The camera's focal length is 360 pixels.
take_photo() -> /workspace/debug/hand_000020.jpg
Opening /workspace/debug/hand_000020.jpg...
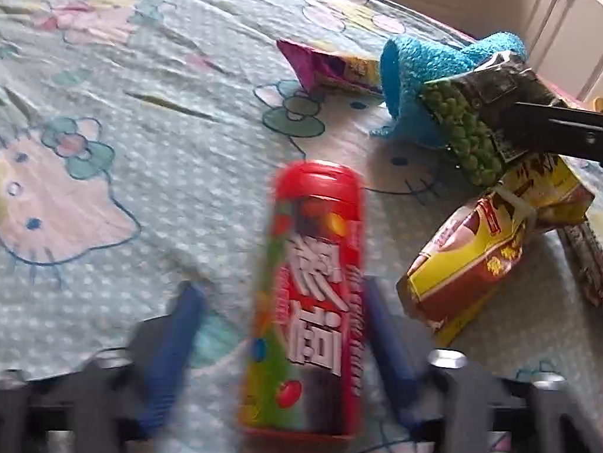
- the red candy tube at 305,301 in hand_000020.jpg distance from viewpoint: 10 cm
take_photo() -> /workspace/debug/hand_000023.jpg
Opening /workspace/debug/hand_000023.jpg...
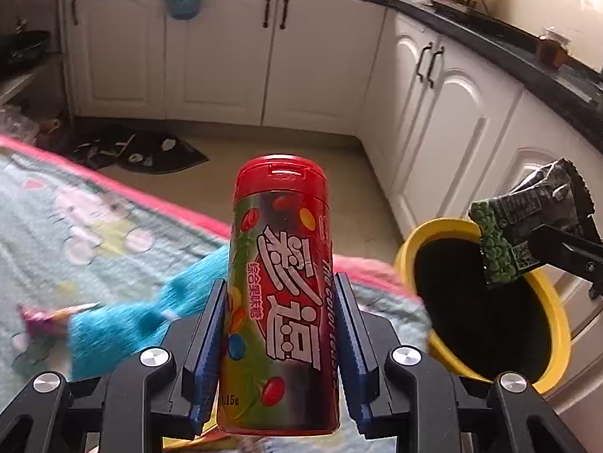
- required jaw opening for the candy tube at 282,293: 3 cm
